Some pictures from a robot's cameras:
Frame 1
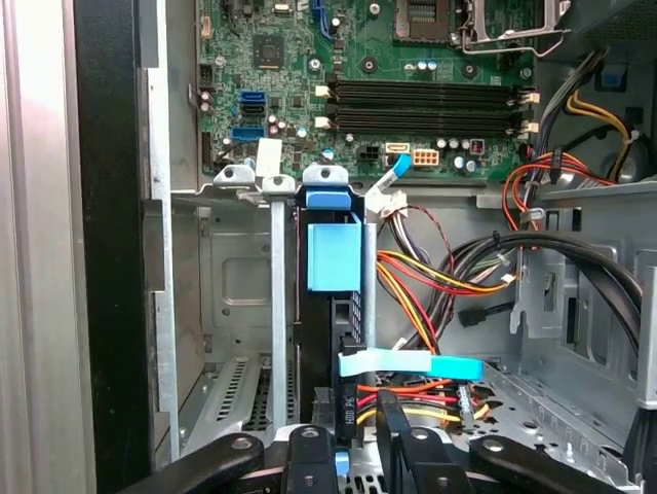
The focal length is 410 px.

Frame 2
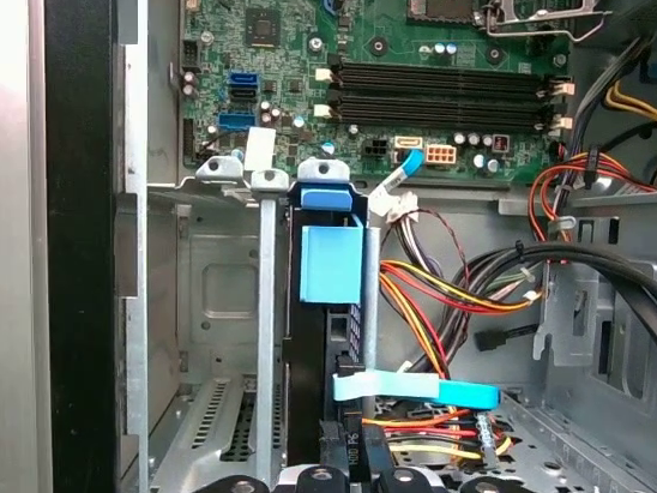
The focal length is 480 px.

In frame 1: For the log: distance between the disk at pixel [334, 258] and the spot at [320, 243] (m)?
0.008 metres
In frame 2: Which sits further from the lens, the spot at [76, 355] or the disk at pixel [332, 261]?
the disk at pixel [332, 261]
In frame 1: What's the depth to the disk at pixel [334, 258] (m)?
0.158 metres
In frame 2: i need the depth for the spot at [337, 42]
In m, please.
0.298 metres
